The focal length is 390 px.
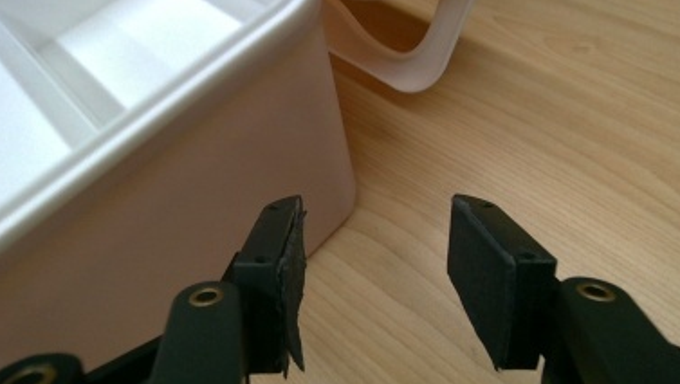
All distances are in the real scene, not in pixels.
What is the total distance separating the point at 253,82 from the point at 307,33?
0.85 inches

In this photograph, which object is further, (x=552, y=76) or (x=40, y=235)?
(x=552, y=76)

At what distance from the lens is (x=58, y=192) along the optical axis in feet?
0.279

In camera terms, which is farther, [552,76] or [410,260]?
[552,76]

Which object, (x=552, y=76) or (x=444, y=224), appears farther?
(x=552, y=76)

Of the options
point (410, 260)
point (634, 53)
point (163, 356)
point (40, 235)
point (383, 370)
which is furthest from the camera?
point (634, 53)

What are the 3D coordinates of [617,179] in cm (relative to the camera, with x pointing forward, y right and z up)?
(20.3, 14.6, 0.7)

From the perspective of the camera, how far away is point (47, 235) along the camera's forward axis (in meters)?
0.090

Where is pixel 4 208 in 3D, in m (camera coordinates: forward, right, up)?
(0.082, -0.070, -0.003)

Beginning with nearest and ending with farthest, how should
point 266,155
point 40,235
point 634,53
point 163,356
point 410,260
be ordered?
point 163,356
point 40,235
point 266,155
point 410,260
point 634,53

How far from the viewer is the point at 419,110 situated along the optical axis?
0.810ft

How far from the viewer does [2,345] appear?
0.102 metres

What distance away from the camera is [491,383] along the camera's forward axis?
168 mm

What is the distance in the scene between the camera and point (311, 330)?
192mm

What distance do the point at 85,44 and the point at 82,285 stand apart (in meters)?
0.100

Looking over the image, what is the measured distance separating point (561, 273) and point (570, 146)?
0.247 feet

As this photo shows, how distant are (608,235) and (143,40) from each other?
225 mm

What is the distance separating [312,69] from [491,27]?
0.200 metres

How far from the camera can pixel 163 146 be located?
99 millimetres

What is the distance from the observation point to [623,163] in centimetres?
20.7

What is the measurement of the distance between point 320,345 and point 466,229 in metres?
0.124

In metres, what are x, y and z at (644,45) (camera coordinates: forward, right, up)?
(0.243, 0.191, 0.092)

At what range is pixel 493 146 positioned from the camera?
22.5 cm
